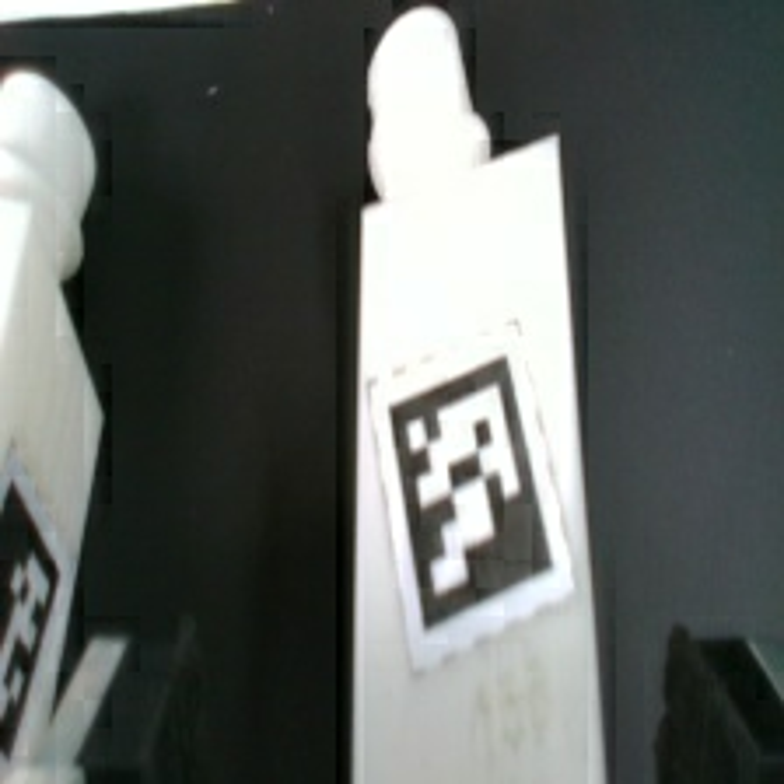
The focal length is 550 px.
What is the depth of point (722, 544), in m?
0.119
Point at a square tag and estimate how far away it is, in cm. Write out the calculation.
Pixel: (470, 498)
Endpoints: (389, 513), (551, 480)
Size in pixels = √((551 - 389)² + (513 - 480)²) = 165 px
Physical size ≈ 2.4 cm
Depth = focal length · physical size / size in pixels = 550 · 2.4 / 165 = 8.0 cm
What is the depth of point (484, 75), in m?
0.143
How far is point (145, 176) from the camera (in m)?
0.133
